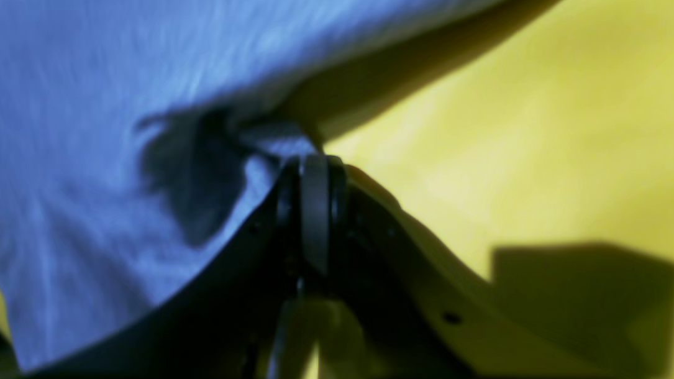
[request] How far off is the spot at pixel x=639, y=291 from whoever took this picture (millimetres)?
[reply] Roughly 89 mm.
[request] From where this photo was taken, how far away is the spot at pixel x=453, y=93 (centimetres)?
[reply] It's 10.0 cm away.
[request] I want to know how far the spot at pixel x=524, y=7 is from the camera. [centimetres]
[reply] Around 9.3 cm.
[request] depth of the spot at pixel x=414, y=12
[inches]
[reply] About 3.6 in from the camera.
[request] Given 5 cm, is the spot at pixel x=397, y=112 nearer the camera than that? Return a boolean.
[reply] false
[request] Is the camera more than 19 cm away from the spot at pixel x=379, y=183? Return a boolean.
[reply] false
